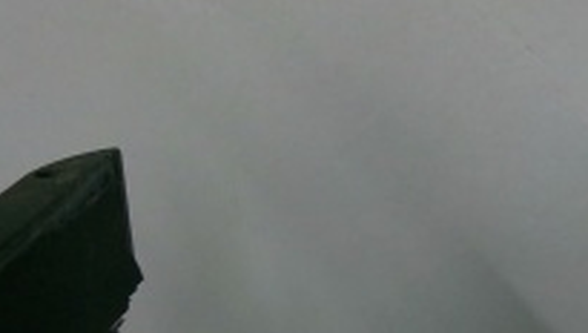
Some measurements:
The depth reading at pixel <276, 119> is 5.7 inches.
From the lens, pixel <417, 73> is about 5.8 inches away.
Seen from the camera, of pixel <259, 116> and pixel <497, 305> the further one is pixel <259, 116>.
